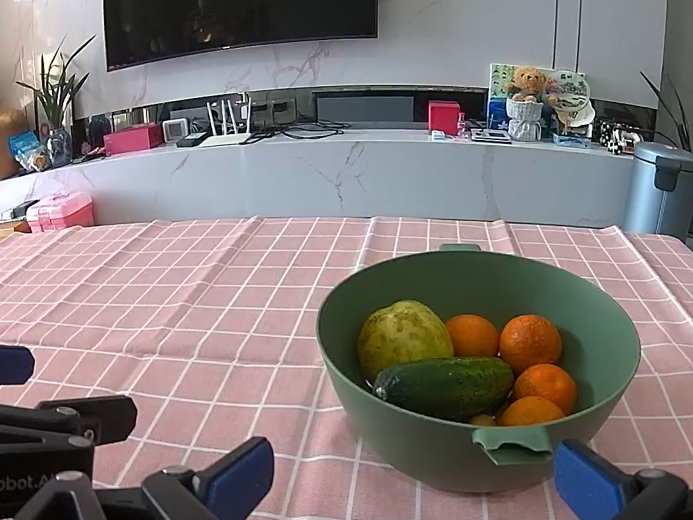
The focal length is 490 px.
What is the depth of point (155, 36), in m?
1.580
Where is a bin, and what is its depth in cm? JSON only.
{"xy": [664, 187], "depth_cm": 140.0}
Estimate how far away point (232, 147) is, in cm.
169.6
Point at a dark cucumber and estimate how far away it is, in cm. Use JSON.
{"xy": [447, 387], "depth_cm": 25.1}
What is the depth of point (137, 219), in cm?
184.2
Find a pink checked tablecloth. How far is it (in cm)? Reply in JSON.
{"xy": [194, 311], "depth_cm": 45.0}
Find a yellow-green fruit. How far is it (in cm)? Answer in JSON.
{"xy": [404, 338], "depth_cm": 30.9}
